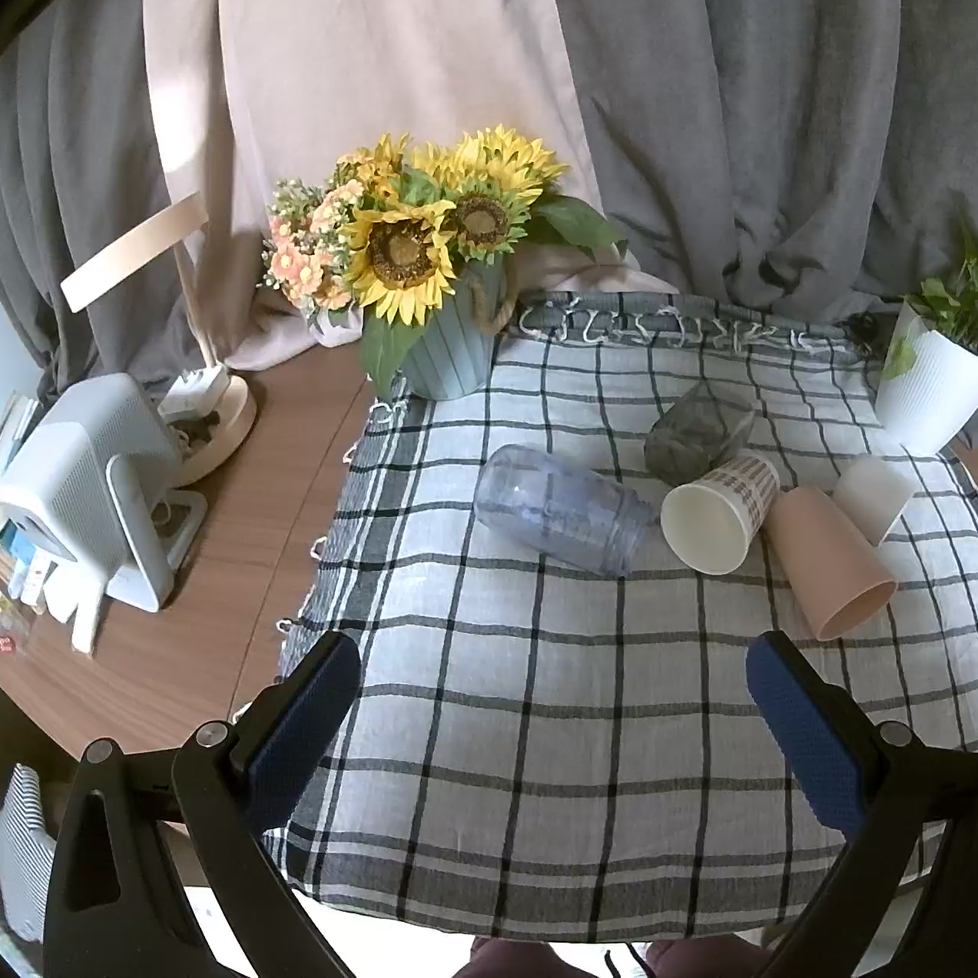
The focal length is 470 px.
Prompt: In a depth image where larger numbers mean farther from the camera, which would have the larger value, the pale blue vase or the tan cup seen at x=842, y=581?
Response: The pale blue vase.

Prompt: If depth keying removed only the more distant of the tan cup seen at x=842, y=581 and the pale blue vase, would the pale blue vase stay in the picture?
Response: No.

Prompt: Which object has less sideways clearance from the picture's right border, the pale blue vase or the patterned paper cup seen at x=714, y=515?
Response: The patterned paper cup.

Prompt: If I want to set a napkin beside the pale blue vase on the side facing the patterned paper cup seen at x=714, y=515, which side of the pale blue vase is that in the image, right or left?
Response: Right.

